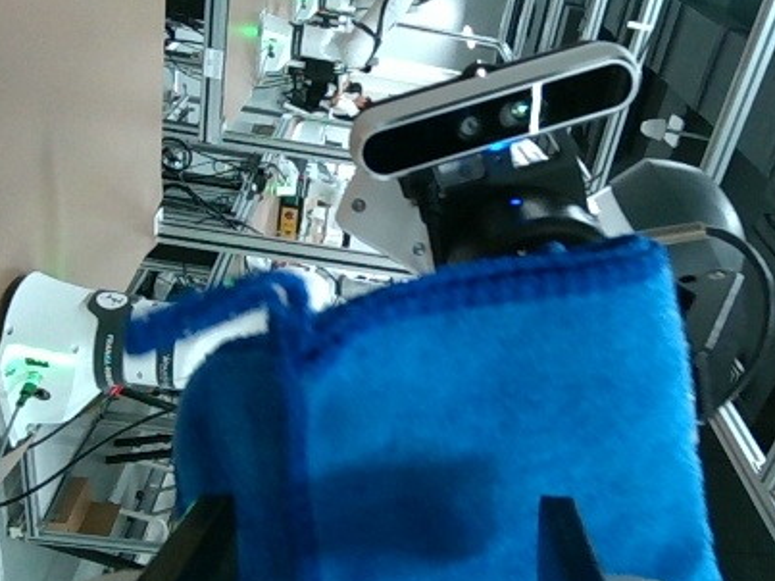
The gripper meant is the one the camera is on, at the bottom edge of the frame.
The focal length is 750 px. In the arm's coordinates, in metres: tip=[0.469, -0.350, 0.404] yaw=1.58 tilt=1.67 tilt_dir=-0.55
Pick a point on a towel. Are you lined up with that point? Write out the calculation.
Towel: at (466, 479)
Spot straight below the gripper: (386, 557)
Gap right in the picture ~ 0.015 m
Gap up in the picture ~ -0.011 m (measured parallel to the ground, though from here the point appears above the landing spot)
Picture right, in the arm's axes = (cos(yaw), sin(yaw)) = (cos(1.58), sin(1.58)) = (-0.009, 1.000)
Picture up, in the arm's axes = (-sin(yaw), cos(yaw)) = (-1.000, -0.009)
Move = gap right * picture right + gap up * picture up = 0.015 * (-0.009, 1.000) + (-0.011) * (-1.000, -0.009) = (0.011, 0.015) m
Goal = tip + move = (0.469, -0.350) + (0.011, 0.015) = (0.480, -0.335) m
Length of the move = sqrt(0.011**2 + 0.015**2) = 0.019 m
Lined up (within 0.02 m)? 0.019 < 0.02, so yes
